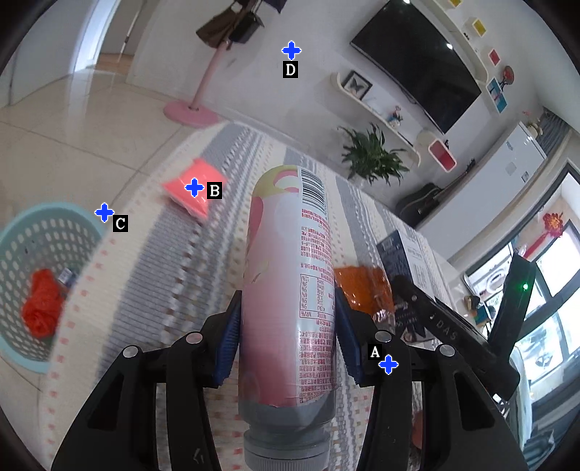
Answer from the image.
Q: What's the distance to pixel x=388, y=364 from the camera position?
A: 6.4 cm
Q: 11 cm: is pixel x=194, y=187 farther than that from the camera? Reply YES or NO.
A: YES
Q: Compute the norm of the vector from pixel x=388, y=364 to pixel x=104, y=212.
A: 75.4 cm
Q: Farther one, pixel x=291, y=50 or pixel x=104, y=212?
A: pixel x=291, y=50
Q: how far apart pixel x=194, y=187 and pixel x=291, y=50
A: 147.2 cm
